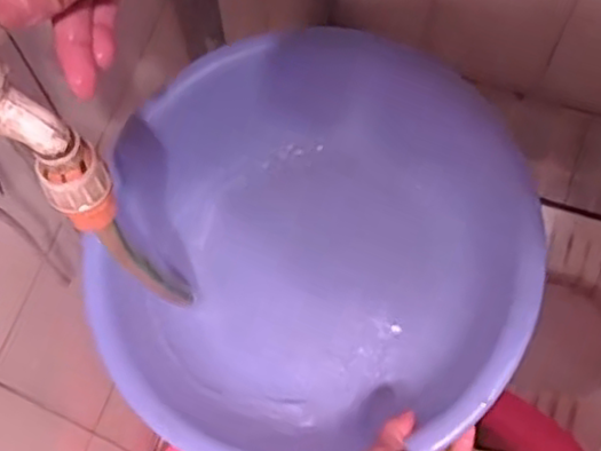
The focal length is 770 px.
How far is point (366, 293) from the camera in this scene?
26.35 inches

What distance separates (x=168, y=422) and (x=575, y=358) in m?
0.83

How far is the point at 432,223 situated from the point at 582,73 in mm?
781

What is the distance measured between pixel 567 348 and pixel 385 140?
2.258 feet

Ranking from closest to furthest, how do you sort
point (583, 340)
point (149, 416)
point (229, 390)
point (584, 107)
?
point (149, 416)
point (229, 390)
point (583, 340)
point (584, 107)

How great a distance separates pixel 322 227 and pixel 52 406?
32.4 cm

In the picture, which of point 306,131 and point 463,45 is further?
point 463,45

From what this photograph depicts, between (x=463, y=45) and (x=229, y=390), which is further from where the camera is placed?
(x=463, y=45)

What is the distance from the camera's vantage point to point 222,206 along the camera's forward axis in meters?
0.68

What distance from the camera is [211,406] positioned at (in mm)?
611

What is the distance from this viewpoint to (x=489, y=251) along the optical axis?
595 mm

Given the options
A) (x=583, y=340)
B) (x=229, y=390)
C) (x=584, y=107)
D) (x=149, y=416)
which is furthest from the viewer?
(x=584, y=107)

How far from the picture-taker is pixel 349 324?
66.6cm

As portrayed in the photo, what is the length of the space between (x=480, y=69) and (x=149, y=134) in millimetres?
857

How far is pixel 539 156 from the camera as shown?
4.211 feet

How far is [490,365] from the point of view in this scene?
1.807 feet

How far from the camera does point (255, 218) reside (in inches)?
26.99

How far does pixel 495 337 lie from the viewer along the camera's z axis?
1.839 feet

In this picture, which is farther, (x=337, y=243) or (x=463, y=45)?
(x=463, y=45)

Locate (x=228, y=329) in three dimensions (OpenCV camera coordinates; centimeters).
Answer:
(-6.3, 9.1, 66.7)

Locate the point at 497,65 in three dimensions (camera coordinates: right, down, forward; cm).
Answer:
(33.0, -26.7, 132.8)

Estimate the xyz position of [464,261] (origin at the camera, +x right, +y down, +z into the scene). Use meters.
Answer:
(0.136, 0.030, 0.646)

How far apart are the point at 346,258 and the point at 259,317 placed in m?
0.09
